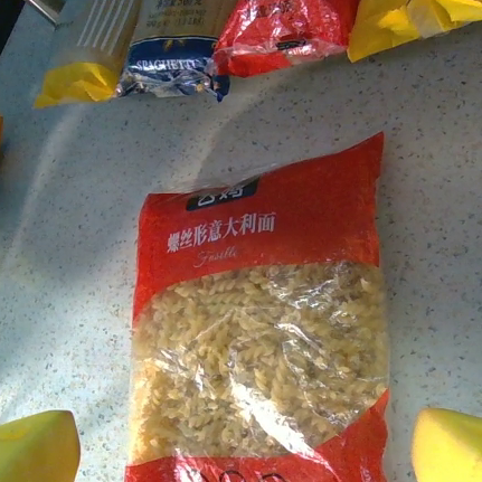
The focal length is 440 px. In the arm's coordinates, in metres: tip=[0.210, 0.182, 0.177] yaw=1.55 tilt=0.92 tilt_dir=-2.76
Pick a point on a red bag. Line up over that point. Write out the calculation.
Red bag: pixel (272, 32)
Going straight down, the gripper lands at: (373, 431)
Error right in the image ≈ -0.016 m
Error up in the image ≈ 0.194 m
Image right, in the arm's axes = (cos(yaw), sin(yaw)) = (cos(1.55), sin(1.55)) = (0.021, 1.000)
Image up, in the arm's axes = (-sin(yaw), cos(yaw)) = (-1.000, 0.021)
Move = error right × image right + error up × image up = -0.016 × (0.021, 1.000) + 0.194 × (-1.000, 0.021) = (-0.194, -0.012) m
New position = tip + move = (0.210, 0.182) + (-0.194, -0.012) = (0.016, 0.170) m
Distance to move = √((-0.194)² + (-0.012)²) = 0.194 m
Lined up before moving (within 0.02 m)? 0.194 ≥ 0.02, so no
